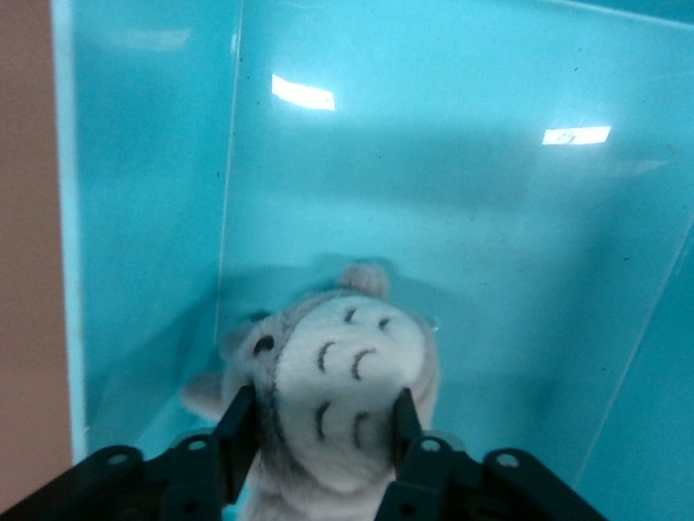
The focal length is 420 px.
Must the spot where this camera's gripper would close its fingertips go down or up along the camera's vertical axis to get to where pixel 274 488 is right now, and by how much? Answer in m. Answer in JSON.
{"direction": "down", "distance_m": 0.020}

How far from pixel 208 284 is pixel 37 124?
104 mm

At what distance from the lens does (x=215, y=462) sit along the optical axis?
11.1 cm

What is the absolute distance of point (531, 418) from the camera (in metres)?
0.235

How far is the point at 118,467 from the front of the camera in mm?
106

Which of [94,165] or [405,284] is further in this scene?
[405,284]

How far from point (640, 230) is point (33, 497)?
24.7 centimetres

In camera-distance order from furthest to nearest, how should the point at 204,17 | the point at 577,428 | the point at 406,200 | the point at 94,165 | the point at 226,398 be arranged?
1. the point at 577,428
2. the point at 406,200
3. the point at 226,398
4. the point at 204,17
5. the point at 94,165

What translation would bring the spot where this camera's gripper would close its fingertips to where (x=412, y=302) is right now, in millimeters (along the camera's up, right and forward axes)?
(44, 42, 49)

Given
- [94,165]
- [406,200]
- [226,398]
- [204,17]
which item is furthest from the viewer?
[406,200]

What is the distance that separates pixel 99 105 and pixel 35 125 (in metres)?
0.122

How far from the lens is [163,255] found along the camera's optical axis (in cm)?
14.6

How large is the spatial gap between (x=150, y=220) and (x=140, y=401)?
6.6cm

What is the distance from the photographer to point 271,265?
0.679ft

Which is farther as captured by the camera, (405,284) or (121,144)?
(405,284)

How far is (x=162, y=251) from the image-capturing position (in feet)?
0.475

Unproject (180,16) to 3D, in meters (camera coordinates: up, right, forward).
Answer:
(0.075, -0.051, 0.125)

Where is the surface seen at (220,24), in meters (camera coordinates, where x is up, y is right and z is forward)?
(0.089, -0.048, 0.154)

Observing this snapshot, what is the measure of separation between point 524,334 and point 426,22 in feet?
0.511

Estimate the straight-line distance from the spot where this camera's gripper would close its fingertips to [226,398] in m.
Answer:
0.043

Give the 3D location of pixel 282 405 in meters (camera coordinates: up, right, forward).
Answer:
(-0.049, -0.024, 0.148)

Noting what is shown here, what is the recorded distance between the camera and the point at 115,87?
0.336 ft

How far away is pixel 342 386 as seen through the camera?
149 millimetres

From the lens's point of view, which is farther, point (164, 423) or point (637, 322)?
point (637, 322)

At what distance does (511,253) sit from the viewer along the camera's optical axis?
20.4 centimetres

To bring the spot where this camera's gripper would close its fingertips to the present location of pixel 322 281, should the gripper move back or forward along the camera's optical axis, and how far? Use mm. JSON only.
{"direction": "forward", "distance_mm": 45}

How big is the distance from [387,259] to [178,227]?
0.097 m
